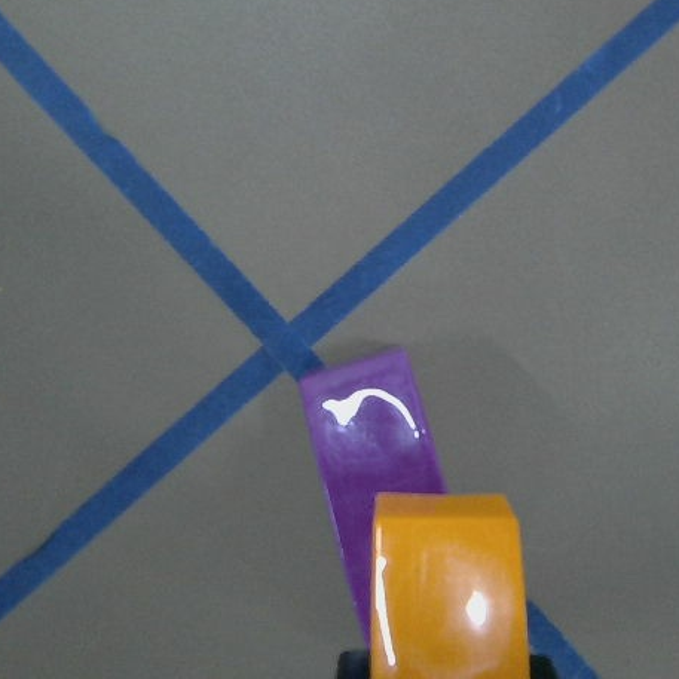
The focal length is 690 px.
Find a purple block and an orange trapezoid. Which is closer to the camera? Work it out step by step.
Purple block: at (370, 442), depth ~ 19.1 cm
Orange trapezoid: at (447, 581), depth ~ 13.9 cm
Depths: 13.9 < 19.1
Closer to the camera: orange trapezoid
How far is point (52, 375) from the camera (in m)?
0.205
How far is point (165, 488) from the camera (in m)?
0.208
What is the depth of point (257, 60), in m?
0.204
